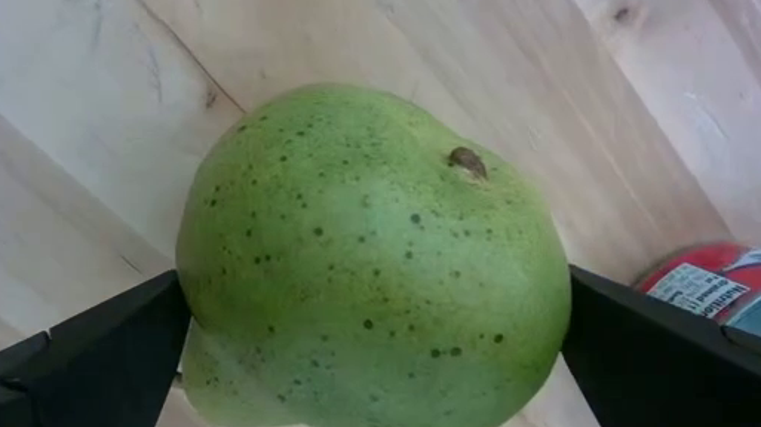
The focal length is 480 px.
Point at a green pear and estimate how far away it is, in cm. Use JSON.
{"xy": [374, 266], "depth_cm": 7.7}
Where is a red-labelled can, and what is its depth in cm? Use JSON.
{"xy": [730, 304], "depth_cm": 13.3}
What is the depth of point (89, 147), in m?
0.125
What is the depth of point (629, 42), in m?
0.139
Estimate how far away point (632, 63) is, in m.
0.141
